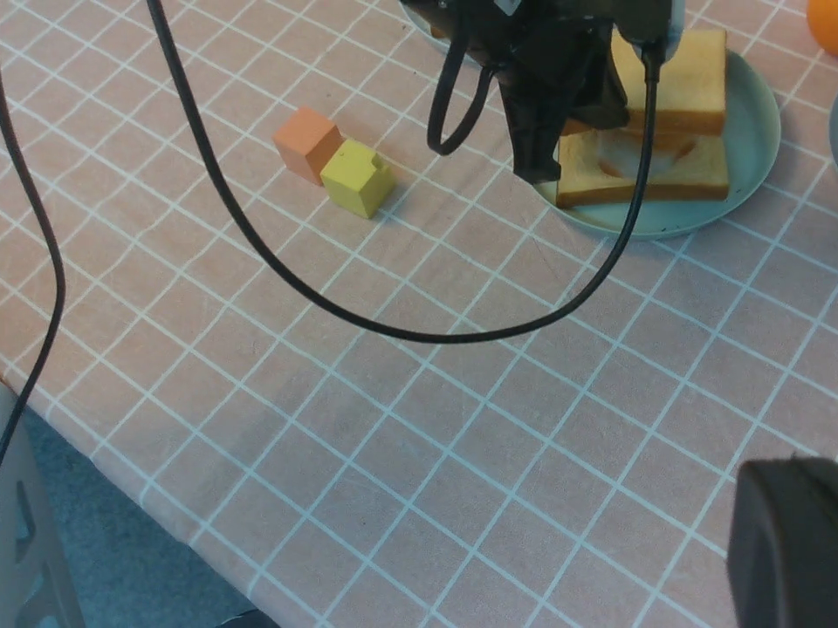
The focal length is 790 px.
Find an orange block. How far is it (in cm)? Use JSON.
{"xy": [306, 138], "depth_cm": 56.7}
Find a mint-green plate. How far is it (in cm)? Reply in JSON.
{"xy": [671, 219], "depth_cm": 55.3}
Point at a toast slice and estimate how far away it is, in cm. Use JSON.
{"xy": [598, 153], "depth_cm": 55.9}
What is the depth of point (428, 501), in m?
0.482
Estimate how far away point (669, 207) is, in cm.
55.8
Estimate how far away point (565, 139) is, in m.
0.571
